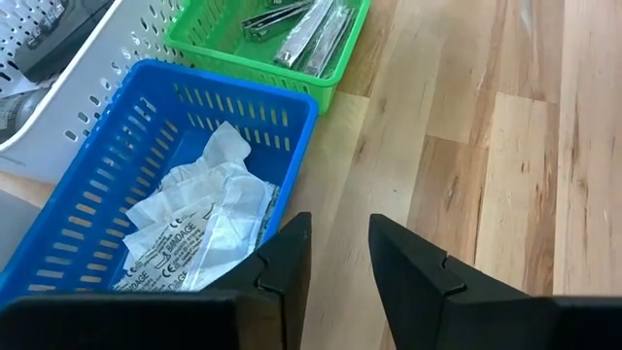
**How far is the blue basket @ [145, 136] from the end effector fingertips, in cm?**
15.0 centimetres

